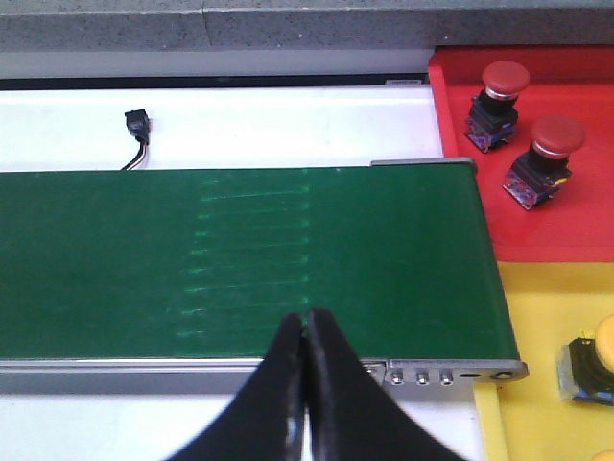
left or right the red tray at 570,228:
right
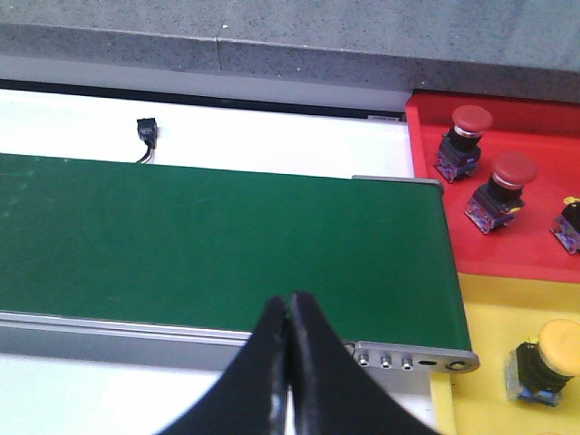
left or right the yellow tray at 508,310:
right
